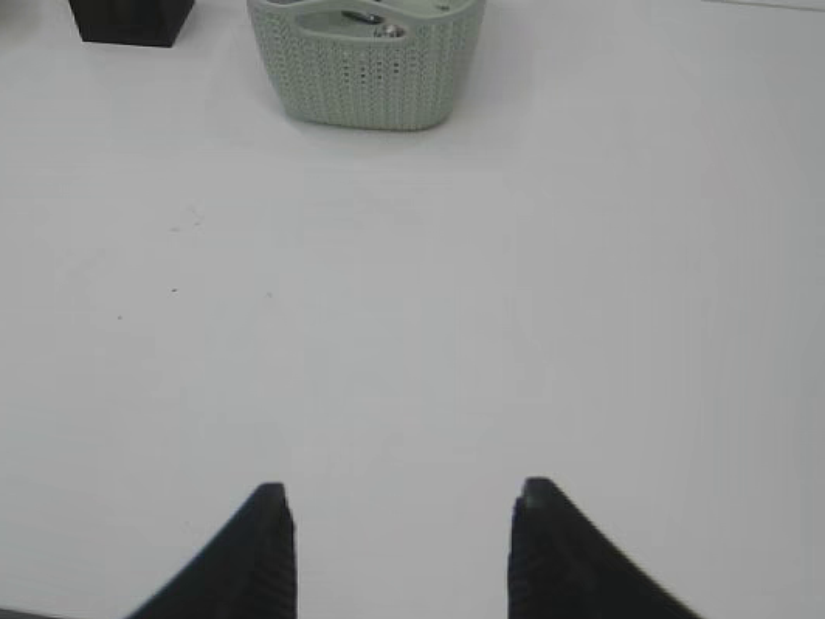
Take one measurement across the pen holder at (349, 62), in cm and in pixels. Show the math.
Real size ~ 13.1 cm
Opposite edges: (265, 65), (467, 65)
Size in pixels = 467 - 265 = 202 px
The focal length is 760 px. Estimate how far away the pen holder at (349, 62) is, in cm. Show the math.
Distance from the camera = focal length * real size / size in pixels = 760 * 13.1 / 202 = 49.3 cm
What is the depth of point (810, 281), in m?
0.445
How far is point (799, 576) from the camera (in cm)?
33.9
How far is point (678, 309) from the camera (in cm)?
43.2
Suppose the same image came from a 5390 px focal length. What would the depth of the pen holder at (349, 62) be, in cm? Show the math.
Distance from the camera = focal length * real size / size in pixels = 5390 * 13.1 / 202 = 349.5 cm
